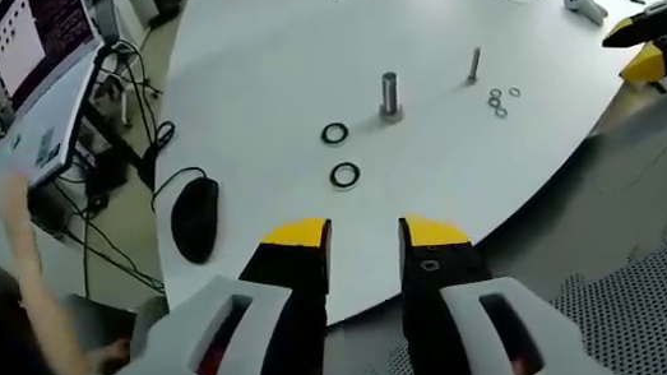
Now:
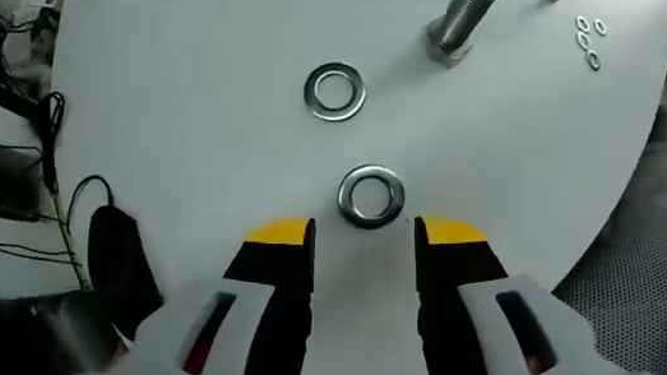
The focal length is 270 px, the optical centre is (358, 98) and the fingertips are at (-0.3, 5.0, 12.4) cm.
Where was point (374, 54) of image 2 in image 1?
[355, 116]
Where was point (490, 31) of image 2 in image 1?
[421, 106]
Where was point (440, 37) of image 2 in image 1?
[385, 108]
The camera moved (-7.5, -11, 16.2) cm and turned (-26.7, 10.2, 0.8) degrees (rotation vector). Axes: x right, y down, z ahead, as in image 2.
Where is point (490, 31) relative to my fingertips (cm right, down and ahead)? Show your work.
Same point in image 1: (421, 106)
Lens distortion: too large to triangulate
Depth: about 18.0 cm
Right of the camera: about 9.9 cm
Down from the camera: about -5.0 cm
Offset = (right, down, depth) - fingertips = (9.9, -5.0, 18.0) - (-0.3, 5.0, 12.4) = (10.2, -10.0, 5.6) cm
Between the fingers? no
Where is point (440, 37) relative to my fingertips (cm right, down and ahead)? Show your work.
Same point in image 1: (385, 108)
Lens distortion: small
Without the rotation = (385, 108) rotated by (26.7, -10.2, -0.8) degrees = (335, -26)
Parallax in x = 335 - 440 = -105 px
Pixels from centre = 335 - 358 = -23 px
Depth = (focal length * move right - pixels from centre * move ahead) / parallax = (270 * (-7.5) - (-23) * 16.2) / (-105) = (-2025 - (-372.6)) / (-105) = -1652.4 / (-105) = 15.7 cm
Right of the camera: about 5.0 cm
Down from the camera: about -3.7 cm
Offset = (right, down, depth) - fingertips = (5.0, -3.7, 15.7) - (-0.3, 5.0, 12.4) = (5.3, -8.7, 3.3) cm
Between the fingers? no
